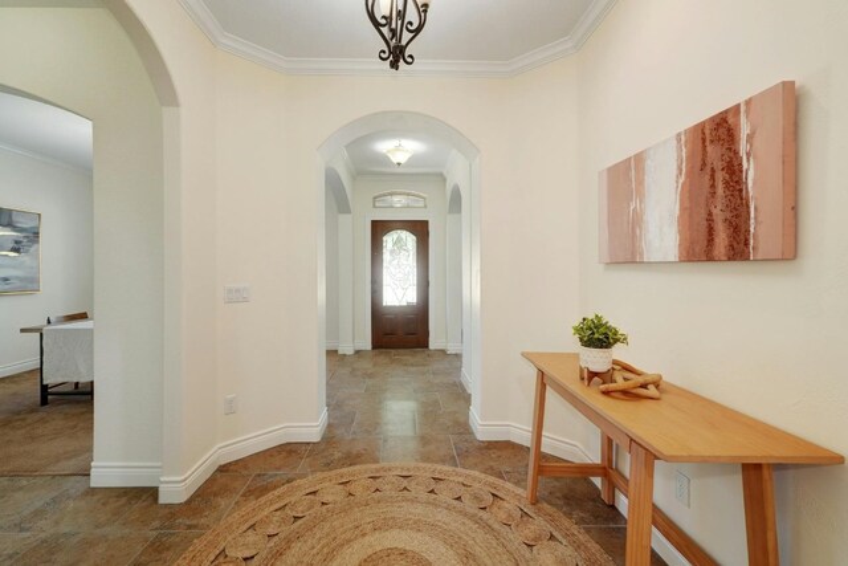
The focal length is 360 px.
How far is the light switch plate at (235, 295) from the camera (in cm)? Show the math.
Endpoints: (224, 294), (250, 294)
Actual size ~ 18.8 cm
Size in pixels = 250 - 224 = 26 px
Depth = focal length * actual size / size in pixels = 360 * 18.8 / 26 = 260.3 cm
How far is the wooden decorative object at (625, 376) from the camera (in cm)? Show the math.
Endpoints: (579, 373), (662, 381)
Actual size ~ 34.2 cm
Size in pixels = sqrt((662 - 579)**2 + (381 - 373)**2) = 83 px
Depth = focal length * actual size / size in pixels = 360 * 34.2 / 83 = 148.3 cm
